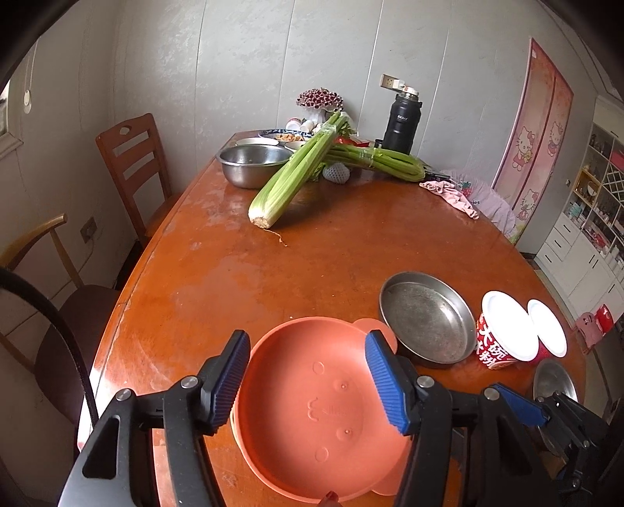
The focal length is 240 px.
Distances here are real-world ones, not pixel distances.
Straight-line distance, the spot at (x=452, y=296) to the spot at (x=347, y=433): 22.9 centimeters.
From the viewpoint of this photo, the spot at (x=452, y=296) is 28.5 centimeters away.
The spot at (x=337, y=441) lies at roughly 15.1 centimeters from the camera.
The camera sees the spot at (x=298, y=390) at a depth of 18.4 centimeters.
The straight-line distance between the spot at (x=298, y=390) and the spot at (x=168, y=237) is 29.5 centimeters.
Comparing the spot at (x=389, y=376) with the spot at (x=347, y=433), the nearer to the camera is the spot at (x=389, y=376).
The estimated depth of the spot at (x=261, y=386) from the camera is 17.3 centimeters.
